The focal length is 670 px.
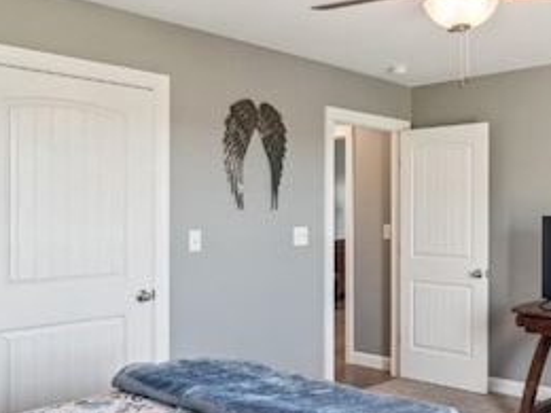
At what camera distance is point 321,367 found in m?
4.48

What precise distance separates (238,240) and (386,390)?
64.3 inches

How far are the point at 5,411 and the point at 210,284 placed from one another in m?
1.20

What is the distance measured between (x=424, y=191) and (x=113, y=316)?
243 centimetres

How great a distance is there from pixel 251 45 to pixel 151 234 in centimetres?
131

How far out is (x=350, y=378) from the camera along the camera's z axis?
518cm

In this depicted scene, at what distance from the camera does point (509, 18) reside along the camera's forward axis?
338cm

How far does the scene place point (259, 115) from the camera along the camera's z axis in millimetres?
4179

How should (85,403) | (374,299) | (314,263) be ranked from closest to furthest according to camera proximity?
(85,403) < (314,263) < (374,299)

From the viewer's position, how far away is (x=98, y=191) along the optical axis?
3.52 meters

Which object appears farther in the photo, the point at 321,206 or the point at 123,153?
the point at 321,206

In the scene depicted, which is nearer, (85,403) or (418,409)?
(418,409)

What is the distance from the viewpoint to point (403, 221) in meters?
5.04

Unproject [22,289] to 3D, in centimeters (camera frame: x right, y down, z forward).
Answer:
(-112, 38, 329)

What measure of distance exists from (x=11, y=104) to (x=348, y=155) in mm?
3153

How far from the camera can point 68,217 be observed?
11.3 ft

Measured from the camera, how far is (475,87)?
4.79 metres

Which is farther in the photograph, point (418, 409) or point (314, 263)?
point (314, 263)

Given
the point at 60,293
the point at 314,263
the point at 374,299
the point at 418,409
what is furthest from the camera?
the point at 374,299

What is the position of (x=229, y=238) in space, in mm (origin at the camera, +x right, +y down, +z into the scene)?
(-245, 191, 4040)

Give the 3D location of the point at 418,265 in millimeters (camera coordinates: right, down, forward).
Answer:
(1091, 449, 4931)

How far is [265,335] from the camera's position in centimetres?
418

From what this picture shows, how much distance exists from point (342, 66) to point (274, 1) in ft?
4.51
